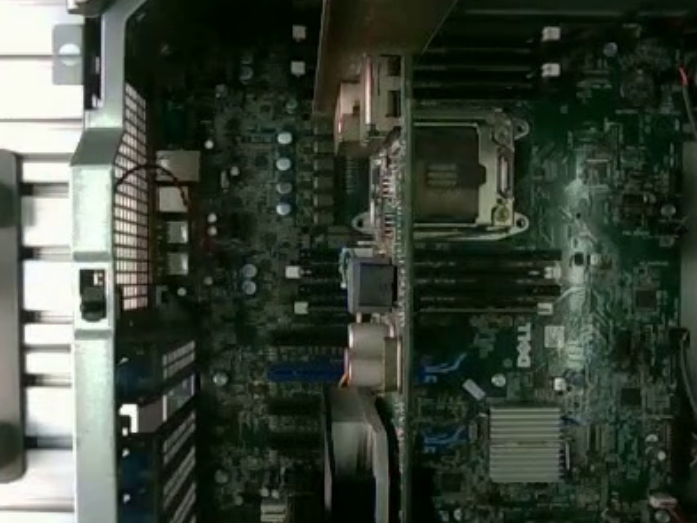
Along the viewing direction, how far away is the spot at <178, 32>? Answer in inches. 13.9 inches.
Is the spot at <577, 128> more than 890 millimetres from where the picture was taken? No.
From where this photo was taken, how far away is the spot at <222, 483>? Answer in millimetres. 408 millimetres.
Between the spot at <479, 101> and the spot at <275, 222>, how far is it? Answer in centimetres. 13.9 centimetres.
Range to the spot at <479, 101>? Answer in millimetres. 416 millimetres.
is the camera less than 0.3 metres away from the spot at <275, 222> No.
